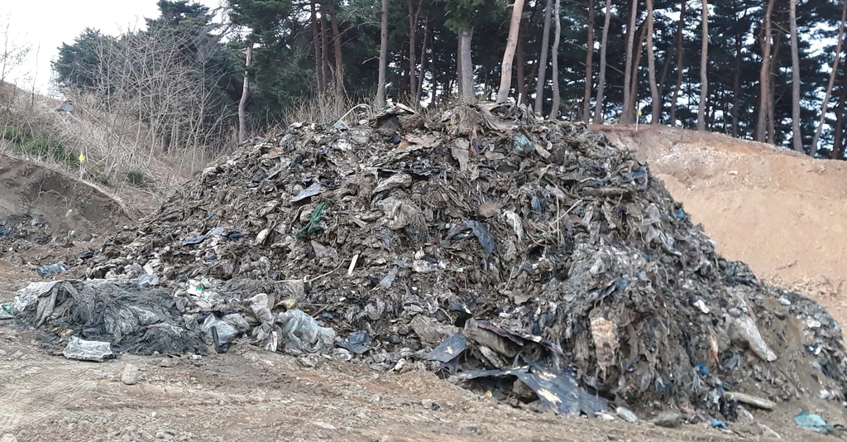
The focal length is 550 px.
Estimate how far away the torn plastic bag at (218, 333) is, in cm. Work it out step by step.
Opposite edges: (205, 318), (235, 339)
Physical size ≈ 28.8 cm
Size in the image = sqrt((235 - 205)^2 + (339 - 318)^2) = 37 px
Distance = focal length * physical size / size in the image = 550 * 28.8 / 37 = 428.1 cm
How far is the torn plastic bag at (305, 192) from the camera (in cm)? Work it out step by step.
Opposite edges: (290, 202), (321, 185)
Physical size ≈ 40.8 cm
Size in the image = sqrt((321 - 290)^2 + (202 - 185)^2) = 35 px
Distance = focal length * physical size / size in the image = 550 * 40.8 / 35 = 641.1 cm
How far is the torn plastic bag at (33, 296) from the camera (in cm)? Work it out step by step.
Opposite edges: (12, 310), (59, 280)
Physical size ≈ 44.5 cm
Size in the image = sqrt((59 - 12)^2 + (310 - 280)^2) = 56 px
Distance = focal length * physical size / size in the image = 550 * 44.5 / 56 = 437.1 cm
